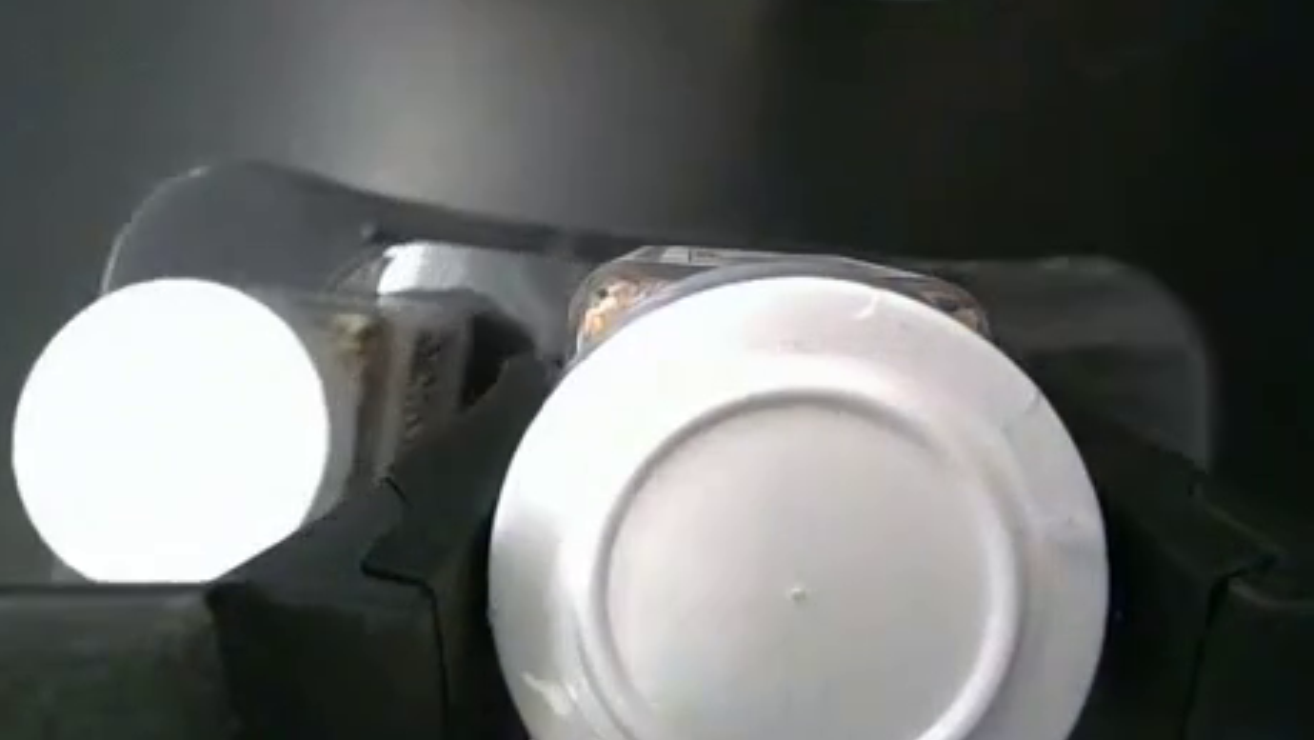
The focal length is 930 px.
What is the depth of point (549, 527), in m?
0.068
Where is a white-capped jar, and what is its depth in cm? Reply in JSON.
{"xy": [792, 550], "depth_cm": 6.6}
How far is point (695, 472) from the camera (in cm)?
6.7
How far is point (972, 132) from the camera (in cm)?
25.2
